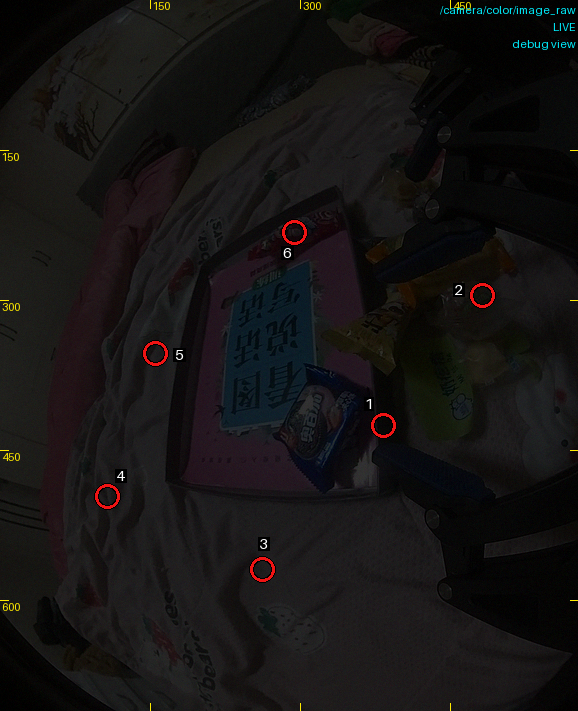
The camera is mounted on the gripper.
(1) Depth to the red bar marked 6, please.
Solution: 27.0 cm
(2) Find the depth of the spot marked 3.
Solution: 18.7 cm
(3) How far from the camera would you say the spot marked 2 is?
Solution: 12.3 cm
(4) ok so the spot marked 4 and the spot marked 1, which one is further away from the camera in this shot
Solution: the spot marked 4
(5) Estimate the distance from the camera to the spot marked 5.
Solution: 39.3 cm
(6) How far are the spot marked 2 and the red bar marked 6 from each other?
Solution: 20.9 cm
